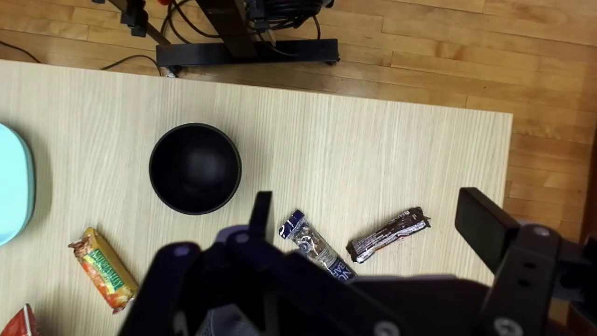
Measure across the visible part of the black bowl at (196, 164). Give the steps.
Actual size ~ 12.2 cm
Opposite edges: (195, 123), (195, 214)
Size in pixels = 214 - 123 = 91 px
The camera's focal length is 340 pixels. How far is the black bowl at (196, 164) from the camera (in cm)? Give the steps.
Distance = focal length * actual size / size in pixels = 340 * 12.2 / 91 = 45.6 cm
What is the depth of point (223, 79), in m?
1.210
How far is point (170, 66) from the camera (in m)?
1.163
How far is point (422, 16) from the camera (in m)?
1.212
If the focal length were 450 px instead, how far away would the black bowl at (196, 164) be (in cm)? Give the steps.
Distance = focal length * actual size / size in pixels = 450 * 12.2 / 91 = 60.3 cm
